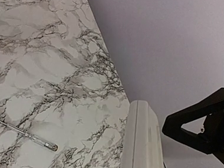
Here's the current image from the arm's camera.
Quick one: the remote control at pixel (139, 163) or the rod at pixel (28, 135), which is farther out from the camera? The rod.
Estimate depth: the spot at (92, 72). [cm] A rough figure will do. 56cm.
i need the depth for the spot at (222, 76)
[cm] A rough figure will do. 55cm.
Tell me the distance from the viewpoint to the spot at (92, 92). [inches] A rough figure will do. 21in.
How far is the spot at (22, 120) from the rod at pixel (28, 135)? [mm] 29mm.
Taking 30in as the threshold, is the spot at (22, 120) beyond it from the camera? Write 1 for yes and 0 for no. 0
